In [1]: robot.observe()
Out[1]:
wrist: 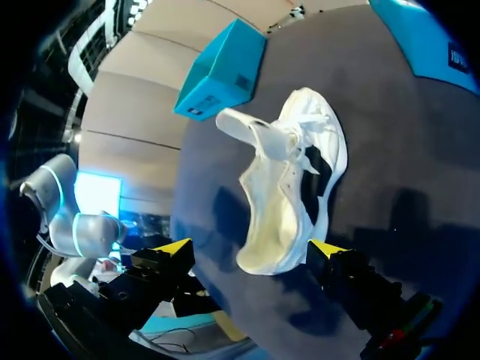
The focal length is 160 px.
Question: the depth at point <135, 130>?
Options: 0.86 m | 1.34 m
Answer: 1.34 m

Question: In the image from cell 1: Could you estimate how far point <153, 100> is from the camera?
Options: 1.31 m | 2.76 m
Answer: 1.31 m

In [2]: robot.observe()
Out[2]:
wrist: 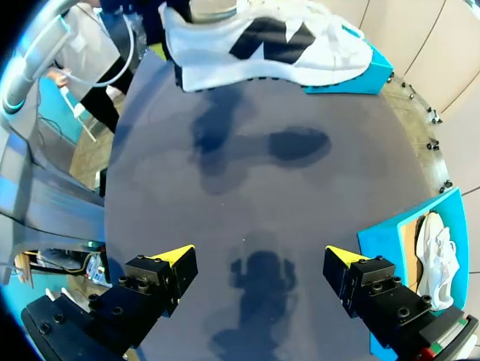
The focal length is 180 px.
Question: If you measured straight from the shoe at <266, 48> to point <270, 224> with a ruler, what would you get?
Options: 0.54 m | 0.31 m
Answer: 0.31 m

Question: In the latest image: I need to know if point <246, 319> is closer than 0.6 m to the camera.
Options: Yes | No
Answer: Yes

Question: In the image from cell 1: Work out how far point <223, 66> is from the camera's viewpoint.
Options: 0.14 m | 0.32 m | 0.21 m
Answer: 0.32 m

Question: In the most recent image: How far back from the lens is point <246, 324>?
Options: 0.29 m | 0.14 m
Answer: 0.29 m

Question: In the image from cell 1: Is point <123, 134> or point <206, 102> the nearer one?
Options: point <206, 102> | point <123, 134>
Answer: point <206, 102>

